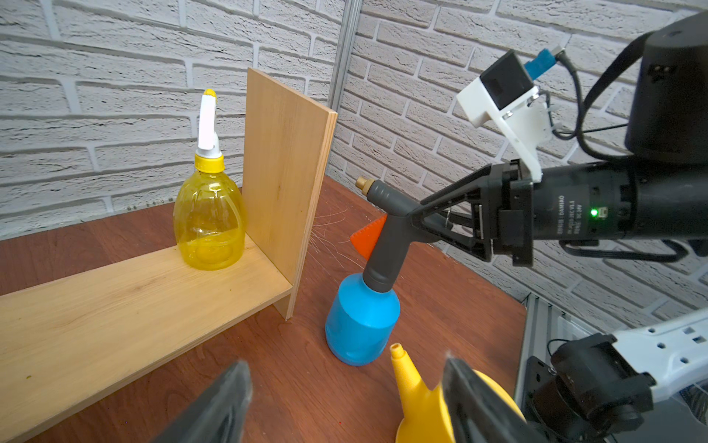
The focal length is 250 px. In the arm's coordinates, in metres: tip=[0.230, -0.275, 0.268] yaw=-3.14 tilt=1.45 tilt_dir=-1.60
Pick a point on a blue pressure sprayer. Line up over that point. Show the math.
Blue pressure sprayer: at (362, 319)
Where the gripper would land: below the image
Error right in the image: about 0.057 m
Error up in the image: about 0.148 m
Image right, in the arm's axes = (cos(yaw), sin(yaw)) = (cos(-3.14), sin(-3.14)) = (-1.000, -0.002)
Image up, in the arm's axes = (-sin(yaw), cos(yaw)) = (0.002, -1.000)
Move = error right * image right + error up * image up = 0.057 * (-1.000, -0.002) + 0.148 * (0.002, -1.000) = (-0.057, -0.148) m
Goal = tip + move = (0.230, -0.275) + (-0.057, -0.148) = (0.173, -0.423) m
Distance to move = sqrt((-0.057)^2 + (-0.148)^2) = 0.159 m
Lined up to begin with (within 0.02 m)? 0.159 >= 0.02, so no
